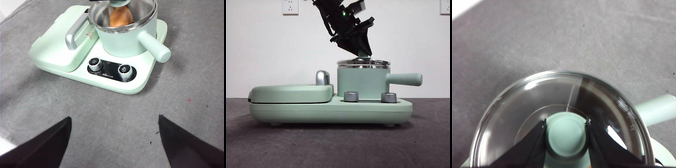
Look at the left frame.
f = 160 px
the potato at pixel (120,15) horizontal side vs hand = right
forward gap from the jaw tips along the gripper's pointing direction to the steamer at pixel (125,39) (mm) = 265
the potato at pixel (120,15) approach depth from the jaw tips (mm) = 301
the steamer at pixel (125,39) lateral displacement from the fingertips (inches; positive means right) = 1.0
